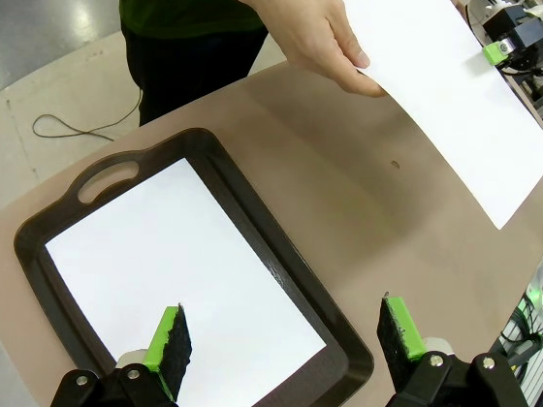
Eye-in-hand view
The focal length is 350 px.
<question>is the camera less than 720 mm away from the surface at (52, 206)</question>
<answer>yes</answer>
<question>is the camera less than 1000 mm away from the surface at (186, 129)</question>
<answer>yes</answer>
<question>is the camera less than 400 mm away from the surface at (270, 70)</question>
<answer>no</answer>
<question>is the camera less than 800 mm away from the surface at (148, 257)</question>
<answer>yes</answer>
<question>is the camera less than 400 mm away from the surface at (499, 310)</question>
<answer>no</answer>
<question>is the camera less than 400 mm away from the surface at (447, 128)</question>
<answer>yes</answer>
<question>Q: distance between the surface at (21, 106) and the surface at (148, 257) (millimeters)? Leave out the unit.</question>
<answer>1387</answer>
